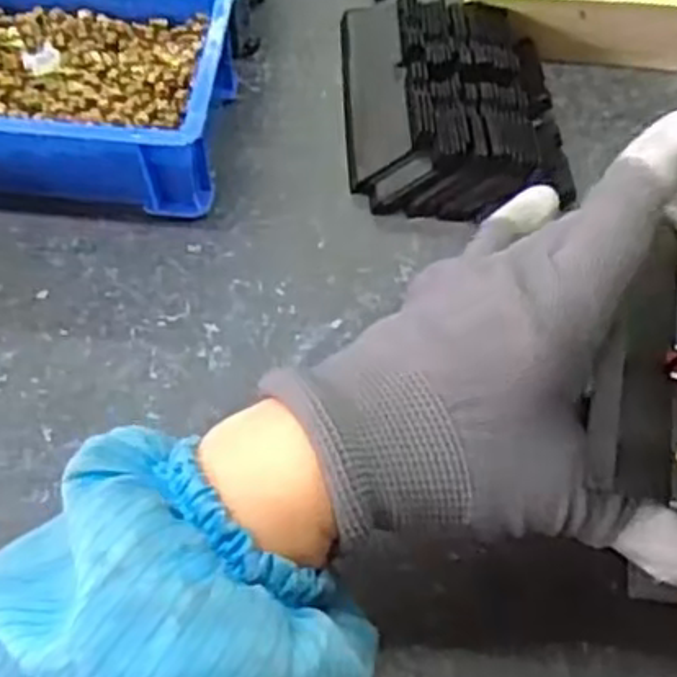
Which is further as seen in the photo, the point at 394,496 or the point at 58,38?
the point at 58,38

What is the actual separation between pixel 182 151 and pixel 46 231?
0.080m

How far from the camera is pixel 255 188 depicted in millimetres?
461

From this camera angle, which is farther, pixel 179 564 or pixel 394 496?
pixel 394 496

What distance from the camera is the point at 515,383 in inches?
10.64

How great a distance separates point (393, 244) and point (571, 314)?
0.576 ft

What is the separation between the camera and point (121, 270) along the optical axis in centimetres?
43.4

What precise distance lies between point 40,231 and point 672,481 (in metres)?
0.298

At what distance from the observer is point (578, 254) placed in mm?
283

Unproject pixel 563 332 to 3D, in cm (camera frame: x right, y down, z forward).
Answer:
(6.3, -0.2, 27.5)

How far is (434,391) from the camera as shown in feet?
0.887

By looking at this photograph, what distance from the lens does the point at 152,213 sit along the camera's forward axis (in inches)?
17.59

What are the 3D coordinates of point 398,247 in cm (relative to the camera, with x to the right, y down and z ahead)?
(2.7, -4.1, 44.2)

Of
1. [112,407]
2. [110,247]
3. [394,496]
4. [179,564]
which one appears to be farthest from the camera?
[110,247]

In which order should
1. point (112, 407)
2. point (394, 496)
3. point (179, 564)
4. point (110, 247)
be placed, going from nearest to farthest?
1. point (179, 564)
2. point (394, 496)
3. point (112, 407)
4. point (110, 247)

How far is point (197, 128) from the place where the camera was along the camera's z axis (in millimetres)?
411

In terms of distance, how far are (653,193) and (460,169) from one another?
15.5 centimetres

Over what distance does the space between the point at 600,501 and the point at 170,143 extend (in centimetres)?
22.9

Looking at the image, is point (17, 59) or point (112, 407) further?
point (17, 59)

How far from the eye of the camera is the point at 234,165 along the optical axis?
0.468 meters

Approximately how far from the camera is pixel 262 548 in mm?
259

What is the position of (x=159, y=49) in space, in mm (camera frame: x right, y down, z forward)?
(-83, -133, 455)

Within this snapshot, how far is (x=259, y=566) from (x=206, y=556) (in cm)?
1.9
